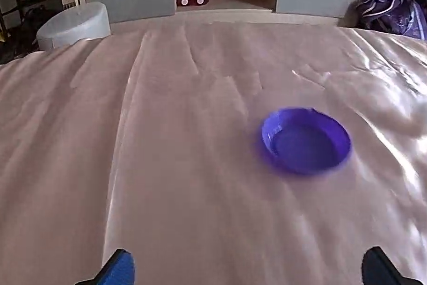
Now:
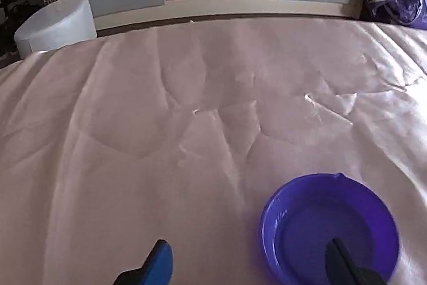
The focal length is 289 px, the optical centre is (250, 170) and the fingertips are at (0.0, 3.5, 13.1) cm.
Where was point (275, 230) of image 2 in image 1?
[270, 137]
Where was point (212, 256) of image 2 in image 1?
[230, 148]
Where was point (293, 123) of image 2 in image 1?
[284, 85]
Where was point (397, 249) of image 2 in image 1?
[349, 150]
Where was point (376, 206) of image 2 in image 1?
[336, 127]
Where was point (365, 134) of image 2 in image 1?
[335, 94]
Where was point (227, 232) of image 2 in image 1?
[240, 137]
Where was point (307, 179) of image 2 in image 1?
[291, 110]
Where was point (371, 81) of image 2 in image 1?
[342, 64]
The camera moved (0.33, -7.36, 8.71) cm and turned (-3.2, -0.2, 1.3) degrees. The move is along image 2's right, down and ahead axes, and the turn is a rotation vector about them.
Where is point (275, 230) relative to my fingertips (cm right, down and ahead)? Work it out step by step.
Match in image 1: (270, 137)
Lens distortion: small
With the camera's turn undone = (270, 137) rotated by (3.2, 0.2, -1.3) degrees = (270, 120)
Parallax in y = 120 - 230 = -110 px
Pixels from centre = 120 - 170 = -50 px
Depth = (focal length * move down - pixels from centre * move ahead) / parallax = (289 * (-7.36) - (-50) * 8.71) / (-110) = (-2127.04 - (-435.5)) / (-110) = -1691.54 / (-110) = 15.4 cm
Right of the camera = (x - centre x) * depth / focal length = (275 - 250) * 15.4 / 289 = 1.3 cm
Down from the camera = (y - centre y) * depth / focal length = (230 - 170) * 15.4 / 289 = 3.2 cm
Offset = (right, down, depth) - fingertips = (1.3, 3.2, 15.4) - (0.0, 3.5, 13.1) = (1.3, -0.3, 2.3) cm
If I closed now, would that point be between the fingertips? no
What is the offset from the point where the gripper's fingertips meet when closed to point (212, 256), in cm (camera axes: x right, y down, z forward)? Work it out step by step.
Match in image 1: (230, 148)
Lens distortion: small
With the camera's turn undone = (230, 148) rotated by (3.2, 0.2, -1.3) degrees = (230, 132)
Parallax in y = 132 - 256 = -124 px
Pixels from centre = 132 - 170 = -38 px
Depth = (focal length * move down - pixels from centre * move ahead) / parallax = (289 * (-7.36) - (-38) * 8.71) / (-124) = (-2127.04 - (-330.98)) / (-124) = -1796.06 / (-124) = 14.5 cm
Right of the camera: about -2.0 cm
Down from the camera: about 4.5 cm
Offset = (right, down, depth) - fingertips = (-2.0, 4.5, 14.5) - (0.0, 3.5, 13.1) = (-2.0, 1.0, 1.4) cm
If I closed now, would that point be between the fingertips? maybe
